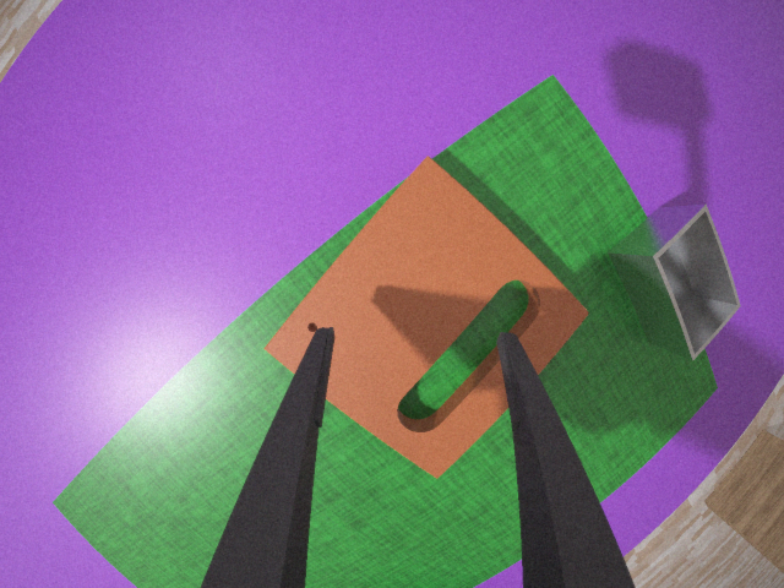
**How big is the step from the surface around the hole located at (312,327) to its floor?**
0.4 centimetres.

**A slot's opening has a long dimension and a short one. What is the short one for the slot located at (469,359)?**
2.4 centimetres.

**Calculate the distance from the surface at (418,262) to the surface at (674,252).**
16.0 centimetres.

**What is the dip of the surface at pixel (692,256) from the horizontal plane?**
90°.

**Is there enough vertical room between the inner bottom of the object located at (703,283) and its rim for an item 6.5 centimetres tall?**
No.

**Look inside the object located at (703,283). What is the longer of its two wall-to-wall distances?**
6.1 centimetres.

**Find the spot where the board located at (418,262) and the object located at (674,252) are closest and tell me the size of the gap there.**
3.3 centimetres.

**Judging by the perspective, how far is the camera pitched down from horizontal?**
82°.

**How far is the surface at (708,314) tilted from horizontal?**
90°.

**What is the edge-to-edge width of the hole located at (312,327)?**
0.4 centimetres.

